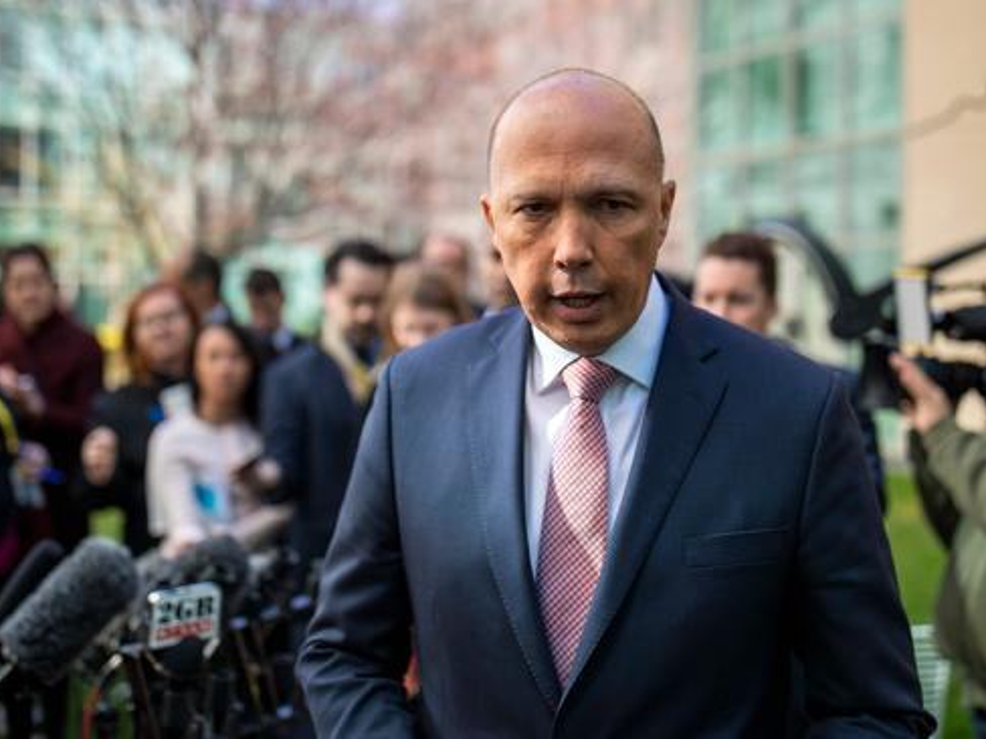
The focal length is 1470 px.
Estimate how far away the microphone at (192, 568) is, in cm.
362.3
